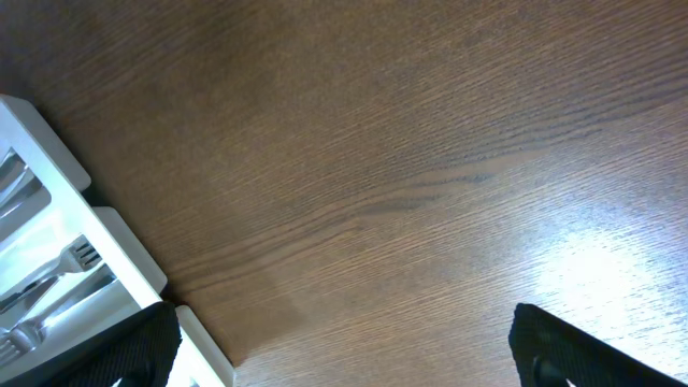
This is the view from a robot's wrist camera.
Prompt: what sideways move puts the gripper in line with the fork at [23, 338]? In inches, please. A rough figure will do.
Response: Left 12 inches

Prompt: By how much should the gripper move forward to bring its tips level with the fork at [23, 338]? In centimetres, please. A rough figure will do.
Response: 17 centimetres

